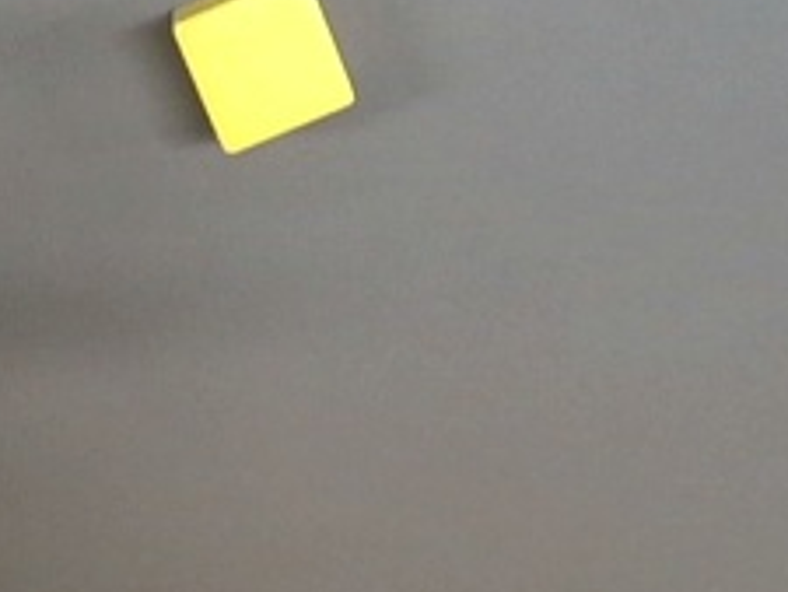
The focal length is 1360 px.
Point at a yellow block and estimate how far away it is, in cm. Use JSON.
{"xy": [260, 54], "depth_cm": 46.7}
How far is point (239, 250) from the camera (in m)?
0.536
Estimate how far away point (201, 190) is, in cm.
52.9
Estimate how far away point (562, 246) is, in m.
0.537
